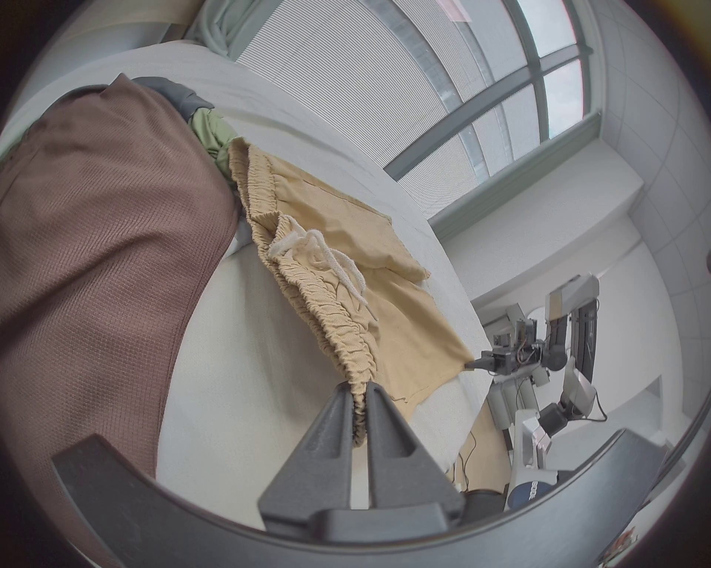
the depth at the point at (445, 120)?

1063 mm

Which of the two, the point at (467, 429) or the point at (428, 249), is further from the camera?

the point at (428, 249)

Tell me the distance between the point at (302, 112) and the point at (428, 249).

822 mm

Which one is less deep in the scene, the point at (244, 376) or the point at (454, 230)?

the point at (244, 376)

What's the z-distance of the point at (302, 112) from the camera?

614 mm

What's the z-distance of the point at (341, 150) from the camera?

648 mm

